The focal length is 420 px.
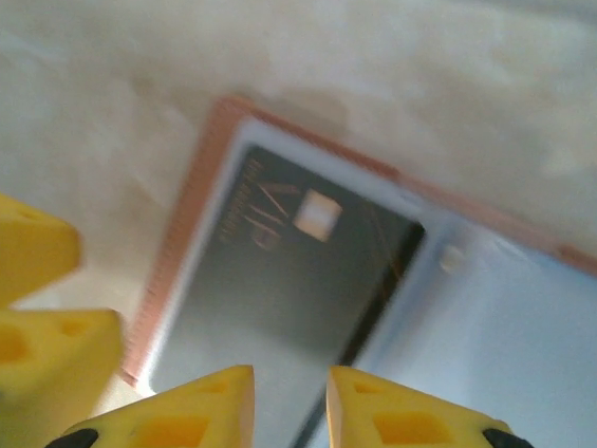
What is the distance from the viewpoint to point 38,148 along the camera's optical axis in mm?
151

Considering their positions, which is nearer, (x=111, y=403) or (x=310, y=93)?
(x=310, y=93)

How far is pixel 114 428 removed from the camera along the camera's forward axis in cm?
6.3

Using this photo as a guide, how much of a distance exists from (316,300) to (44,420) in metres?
0.073

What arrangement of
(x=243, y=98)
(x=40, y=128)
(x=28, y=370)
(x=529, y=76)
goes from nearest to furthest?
(x=28, y=370)
(x=529, y=76)
(x=243, y=98)
(x=40, y=128)

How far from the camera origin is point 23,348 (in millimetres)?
76

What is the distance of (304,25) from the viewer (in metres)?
0.121

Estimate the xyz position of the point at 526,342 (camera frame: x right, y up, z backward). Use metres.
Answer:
(0.062, -0.032, -0.113)

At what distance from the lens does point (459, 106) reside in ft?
0.368

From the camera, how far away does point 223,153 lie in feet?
0.431

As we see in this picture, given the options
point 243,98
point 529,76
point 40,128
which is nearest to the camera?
point 529,76

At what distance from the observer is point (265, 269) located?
0.125m

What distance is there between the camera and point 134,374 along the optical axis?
5.78 inches

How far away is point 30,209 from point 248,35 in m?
0.083

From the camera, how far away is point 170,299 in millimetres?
139

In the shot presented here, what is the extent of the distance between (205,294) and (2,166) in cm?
9.8

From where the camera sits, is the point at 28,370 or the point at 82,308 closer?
the point at 28,370

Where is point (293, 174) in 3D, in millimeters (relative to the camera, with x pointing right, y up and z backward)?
(-2, 14, -121)

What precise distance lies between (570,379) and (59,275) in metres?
0.148

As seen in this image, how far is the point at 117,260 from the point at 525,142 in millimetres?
133

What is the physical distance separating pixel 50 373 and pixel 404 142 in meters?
0.099

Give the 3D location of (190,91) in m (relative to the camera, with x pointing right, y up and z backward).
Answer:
(-0.035, 0.042, -0.133)

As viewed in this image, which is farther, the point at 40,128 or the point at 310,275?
the point at 40,128
